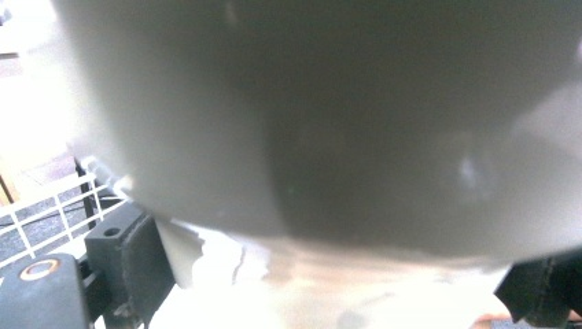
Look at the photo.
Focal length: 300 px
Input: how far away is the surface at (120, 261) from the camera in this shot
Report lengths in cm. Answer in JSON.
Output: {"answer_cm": 6.4}
